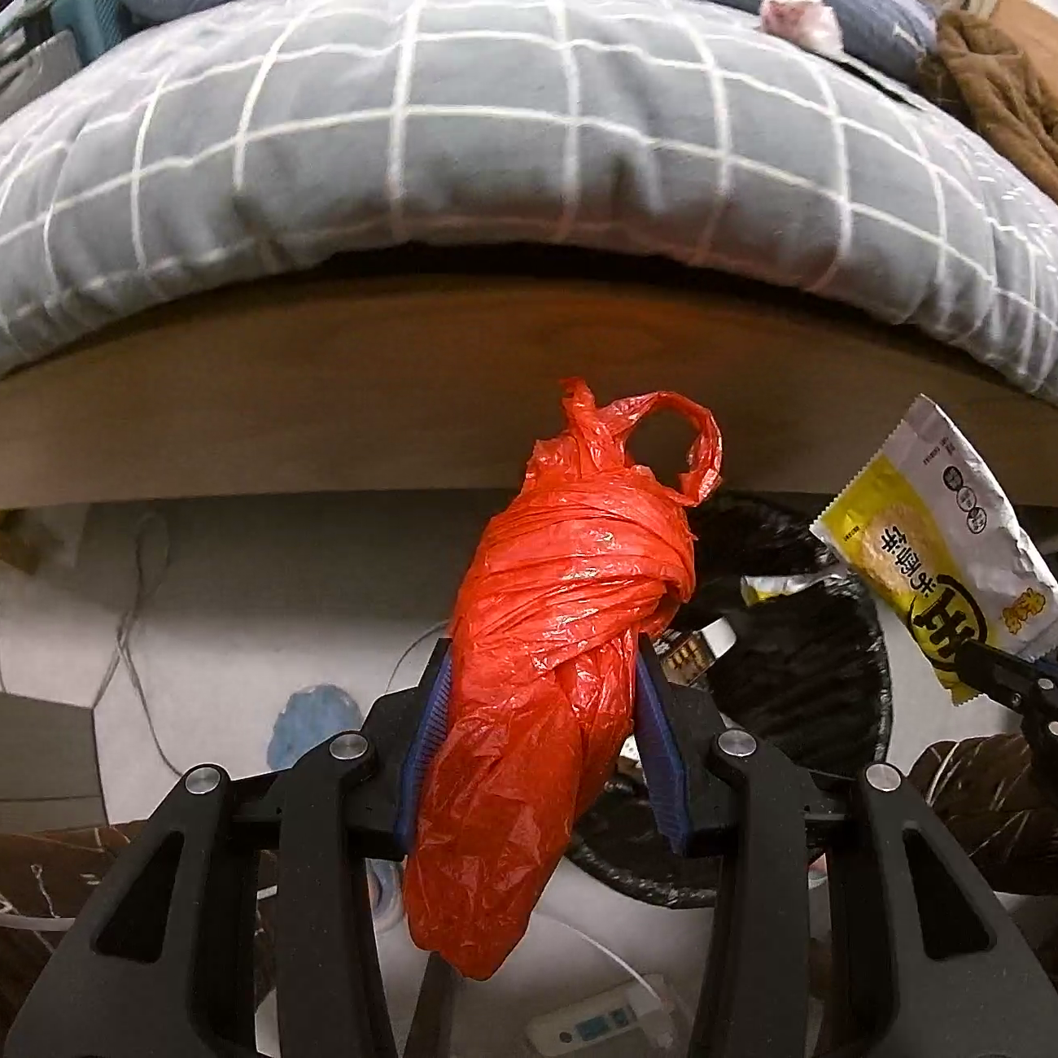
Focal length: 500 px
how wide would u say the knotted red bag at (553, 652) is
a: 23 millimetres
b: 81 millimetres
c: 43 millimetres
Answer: c
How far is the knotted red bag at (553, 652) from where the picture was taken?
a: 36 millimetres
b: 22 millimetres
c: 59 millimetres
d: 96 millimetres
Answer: d
